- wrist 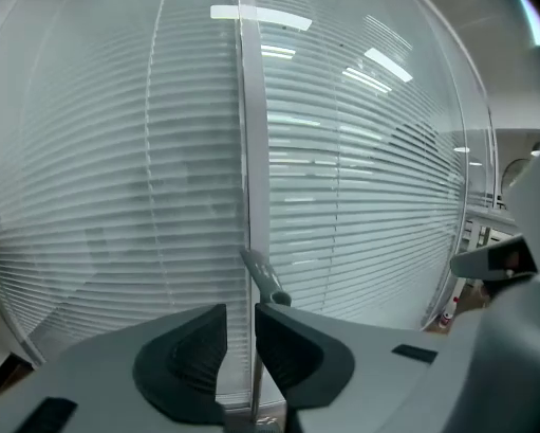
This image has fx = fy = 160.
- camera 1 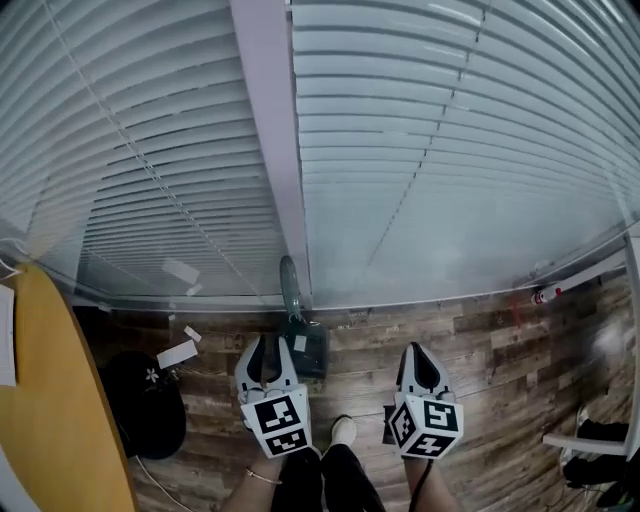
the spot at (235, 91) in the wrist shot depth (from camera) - 0.203 m
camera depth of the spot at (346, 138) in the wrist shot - 0.277 m
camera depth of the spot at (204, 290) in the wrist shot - 0.244 m
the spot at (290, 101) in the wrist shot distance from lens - 0.232 m
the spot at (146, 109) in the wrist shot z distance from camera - 0.167 m
